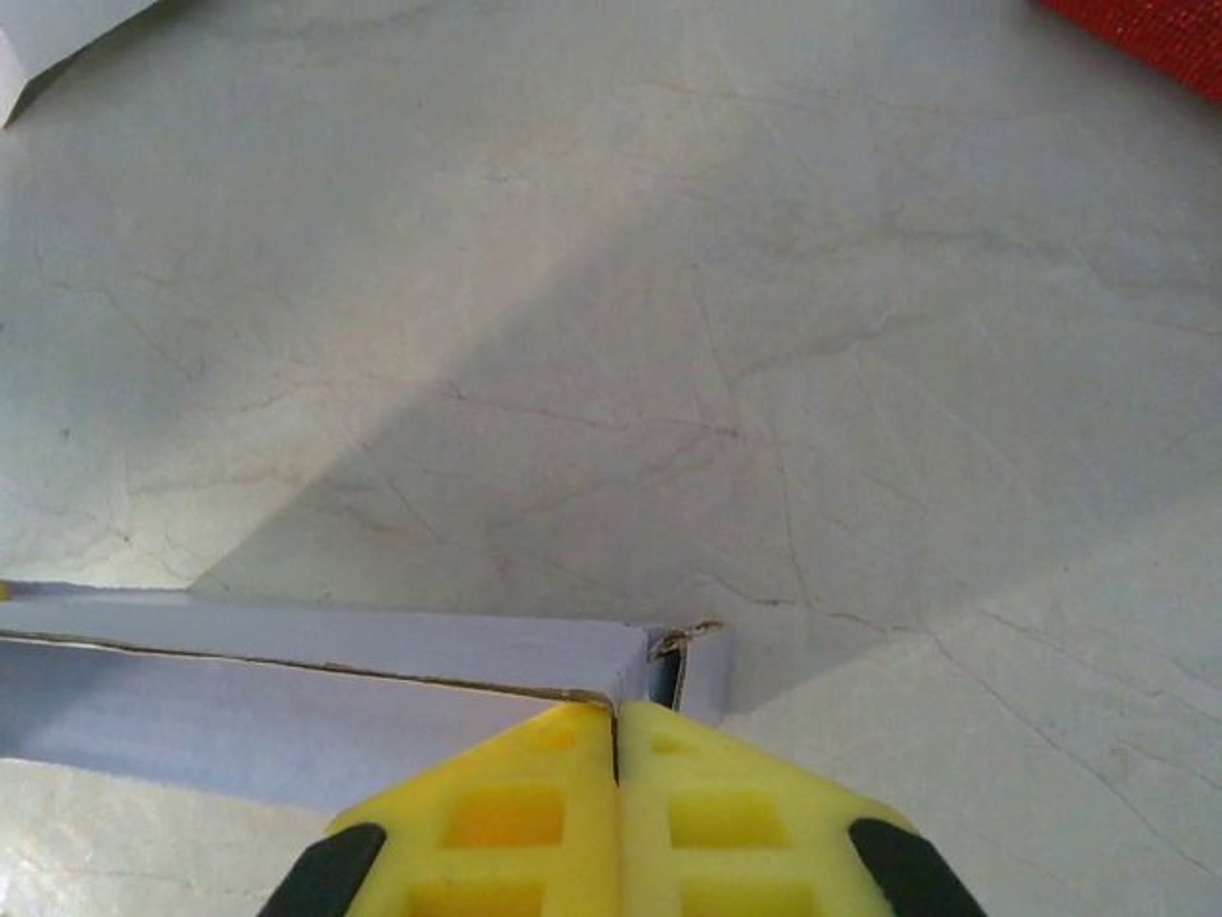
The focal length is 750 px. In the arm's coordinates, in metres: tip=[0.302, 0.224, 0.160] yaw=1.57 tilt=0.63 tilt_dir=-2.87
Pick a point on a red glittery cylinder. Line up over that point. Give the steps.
Red glittery cylinder: at (1173, 37)
Going straight down, the gripper lands at: (702, 643)
Offset right in the picture ≈ 0.133 m
Offset up in the picture ≈ 0.163 m
Picture right, in the arm's axes = (cos(yaw), sin(yaw)) = (cos(1.57), sin(1.57)) = (0.001, 1.000)
Picture up, in the arm's axes = (-sin(yaw), cos(yaw)) = (-1.000, 0.001)
Move = offset right · picture right + offset up · picture up = 0.133 · (0.001, 1.000) + 0.163 · (-1.000, 0.001) = (-0.163, 0.133) m
Target = tip + move = (0.302, 0.224) + (-0.163, 0.133) = (0.139, 0.357) m
Distance to move = √((-0.163)² + 0.133²) = 0.210 m
Already lined up (within 0.02 m)? 0.210 ≥ 0.02, so no
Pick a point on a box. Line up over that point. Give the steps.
Box: at (44, 33)
Going straight down, the gripper lands at: (702, 643)
Offset right in the picture ≈ -0.259 m
Offset up in the picture ≈ 0.242 m
Picture right, in the arm's axes = (cos(yaw), sin(yaw)) = (cos(1.57), sin(1.57)) = (0.001, 1.000)
Picture up, in the arm's axes = (-sin(yaw), cos(yaw)) = (-1.000, 0.001)
Move = offset right · picture right + offset up · picture up = -0.259 · (0.001, 1.000) + 0.242 · (-1.000, 0.001) = (-0.242, -0.259) m
Target = tip + move = (0.302, 0.224) + (-0.242, -0.259) = (0.060, -0.035) m
Distance to move = √((-0.242)² + (-0.259)²) = 0.354 m
Already lined up (within 0.02 m)? 0.354 ≥ 0.02, so no
